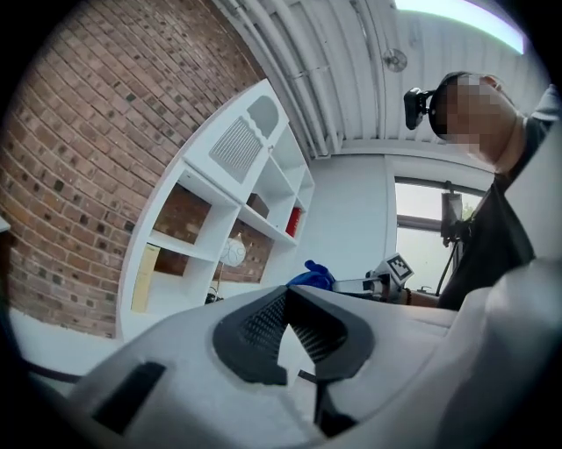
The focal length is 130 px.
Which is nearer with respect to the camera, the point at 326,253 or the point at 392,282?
the point at 392,282

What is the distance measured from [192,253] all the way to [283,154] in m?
0.967

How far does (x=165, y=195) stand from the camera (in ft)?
1.005

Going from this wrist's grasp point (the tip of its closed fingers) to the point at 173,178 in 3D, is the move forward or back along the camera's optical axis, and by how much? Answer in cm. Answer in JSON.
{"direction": "forward", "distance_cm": 20.7}

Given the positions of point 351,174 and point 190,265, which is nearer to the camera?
point 190,265

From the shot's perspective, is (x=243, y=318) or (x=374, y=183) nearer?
(x=243, y=318)

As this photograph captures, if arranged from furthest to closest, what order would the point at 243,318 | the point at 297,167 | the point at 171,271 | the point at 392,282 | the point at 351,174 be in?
the point at 351,174 > the point at 297,167 > the point at 171,271 > the point at 392,282 > the point at 243,318

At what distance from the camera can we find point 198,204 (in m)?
0.670

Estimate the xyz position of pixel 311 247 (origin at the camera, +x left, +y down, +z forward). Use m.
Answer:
(-0.290, 0.269, 1.404)

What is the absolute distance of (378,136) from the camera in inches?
55.71

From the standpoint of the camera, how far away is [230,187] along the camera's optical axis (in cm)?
48.8

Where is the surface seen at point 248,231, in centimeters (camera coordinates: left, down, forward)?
(28.3, 6.6, 104.3)

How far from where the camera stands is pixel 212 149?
1.308 feet

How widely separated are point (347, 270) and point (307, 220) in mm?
703

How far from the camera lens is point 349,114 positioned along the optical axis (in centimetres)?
130.5

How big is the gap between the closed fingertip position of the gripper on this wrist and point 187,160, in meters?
0.452

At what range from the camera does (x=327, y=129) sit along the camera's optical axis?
1.254 meters

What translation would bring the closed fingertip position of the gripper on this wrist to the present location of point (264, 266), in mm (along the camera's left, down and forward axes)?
(193, 357, 1105)

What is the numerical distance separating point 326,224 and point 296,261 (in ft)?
1.716

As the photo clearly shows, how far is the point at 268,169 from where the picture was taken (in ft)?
2.611

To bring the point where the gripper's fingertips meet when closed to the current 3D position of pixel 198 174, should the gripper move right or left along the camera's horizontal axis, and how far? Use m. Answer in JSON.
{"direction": "left", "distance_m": 0.295}

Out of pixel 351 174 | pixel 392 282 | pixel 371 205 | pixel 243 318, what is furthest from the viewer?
pixel 351 174

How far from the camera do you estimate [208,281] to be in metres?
0.462

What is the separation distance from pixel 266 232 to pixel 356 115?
5.885 feet

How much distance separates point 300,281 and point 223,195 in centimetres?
42.0

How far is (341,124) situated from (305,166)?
110.4cm

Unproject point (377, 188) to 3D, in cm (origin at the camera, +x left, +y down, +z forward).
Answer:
(-107.6, -40.5, 133.9)
